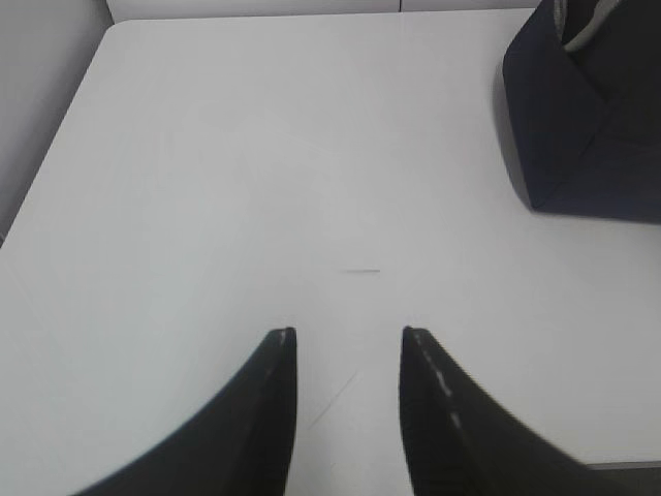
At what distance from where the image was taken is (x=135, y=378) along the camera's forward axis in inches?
14.72

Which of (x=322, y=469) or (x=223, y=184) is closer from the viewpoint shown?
(x=322, y=469)

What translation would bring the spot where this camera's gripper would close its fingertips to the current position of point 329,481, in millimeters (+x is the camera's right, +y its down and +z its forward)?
(-3, 125, 209)

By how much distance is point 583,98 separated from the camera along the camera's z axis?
0.397 meters

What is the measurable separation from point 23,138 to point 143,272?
22.2 cm

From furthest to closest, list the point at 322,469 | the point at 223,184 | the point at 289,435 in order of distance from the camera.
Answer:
1. the point at 223,184
2. the point at 322,469
3. the point at 289,435

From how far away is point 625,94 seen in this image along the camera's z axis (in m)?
0.364

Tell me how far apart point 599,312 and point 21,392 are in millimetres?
437

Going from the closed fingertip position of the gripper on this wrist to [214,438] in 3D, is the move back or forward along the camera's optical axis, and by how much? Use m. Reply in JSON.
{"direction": "back", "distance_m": 0.046}

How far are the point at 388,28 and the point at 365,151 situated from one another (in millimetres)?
238

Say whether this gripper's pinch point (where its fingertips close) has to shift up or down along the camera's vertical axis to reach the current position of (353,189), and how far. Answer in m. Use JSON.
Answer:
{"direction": "up", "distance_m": 0.076}

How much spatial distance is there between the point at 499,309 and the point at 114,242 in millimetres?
334

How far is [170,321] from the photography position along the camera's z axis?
403 mm

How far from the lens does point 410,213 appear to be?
0.470 m

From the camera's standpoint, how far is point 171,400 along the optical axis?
0.364 m

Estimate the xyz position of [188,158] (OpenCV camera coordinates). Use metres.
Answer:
(-0.145, -0.074, 0.520)

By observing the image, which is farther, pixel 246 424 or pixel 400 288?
pixel 400 288

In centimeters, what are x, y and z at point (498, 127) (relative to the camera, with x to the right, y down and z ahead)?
(17.8, -11.0, 54.1)

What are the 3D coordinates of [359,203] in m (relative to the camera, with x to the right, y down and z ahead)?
(0.028, -0.027, 0.479)

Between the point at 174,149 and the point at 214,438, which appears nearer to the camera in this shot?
the point at 214,438

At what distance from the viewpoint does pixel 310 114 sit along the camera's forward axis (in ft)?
1.845

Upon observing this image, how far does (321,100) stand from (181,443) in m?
0.534

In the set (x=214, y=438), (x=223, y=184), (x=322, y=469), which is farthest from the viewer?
(x=223, y=184)

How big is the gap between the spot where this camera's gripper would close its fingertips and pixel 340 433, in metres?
0.249

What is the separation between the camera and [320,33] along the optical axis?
66.4 cm

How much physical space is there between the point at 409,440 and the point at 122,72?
620 millimetres

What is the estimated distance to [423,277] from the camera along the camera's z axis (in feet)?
1.395
